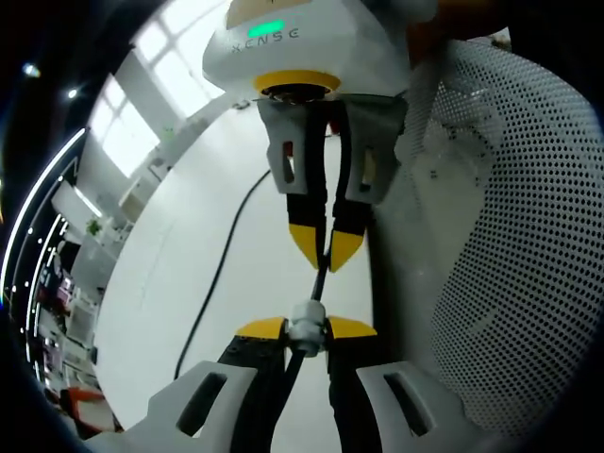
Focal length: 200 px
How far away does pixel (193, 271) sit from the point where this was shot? About 36.1 centimeters from the camera.
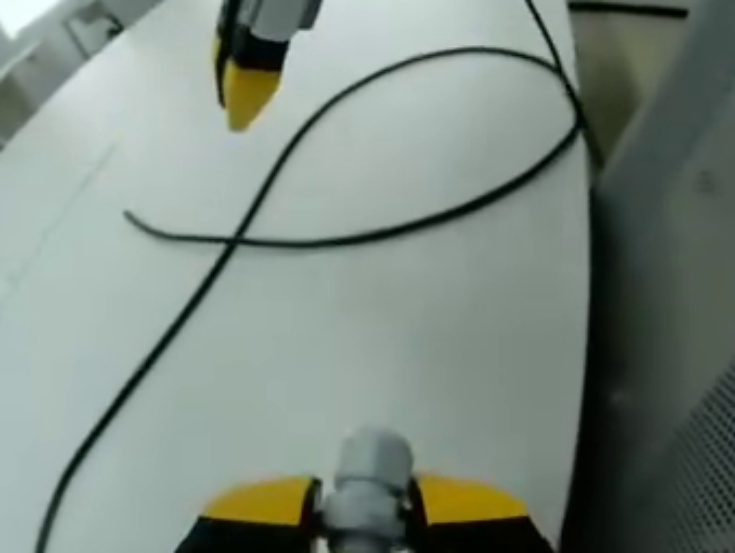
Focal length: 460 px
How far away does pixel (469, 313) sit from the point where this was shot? About 25.6 centimeters from the camera.
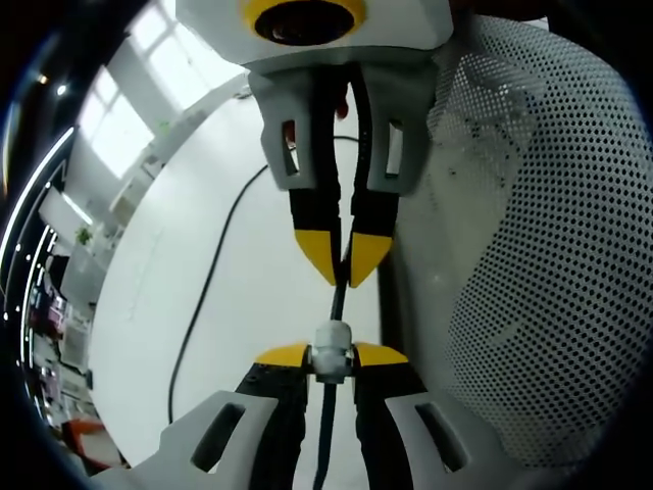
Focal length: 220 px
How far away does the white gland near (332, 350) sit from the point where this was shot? About 9.5 centimeters from the camera.
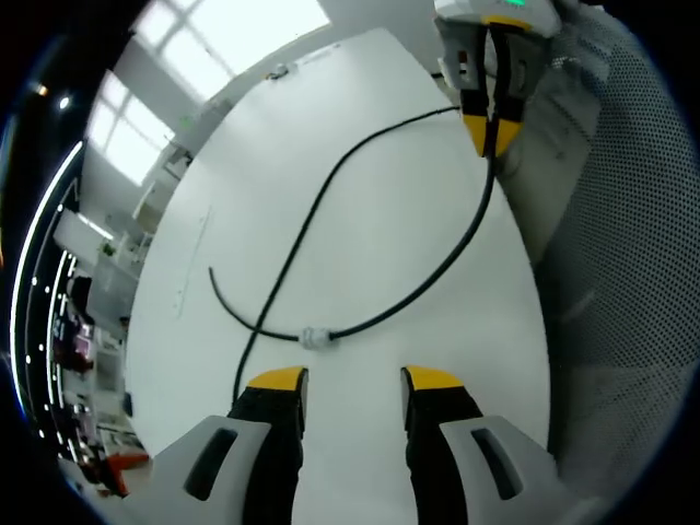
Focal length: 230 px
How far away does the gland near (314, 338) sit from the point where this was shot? About 21.9 centimeters from the camera.
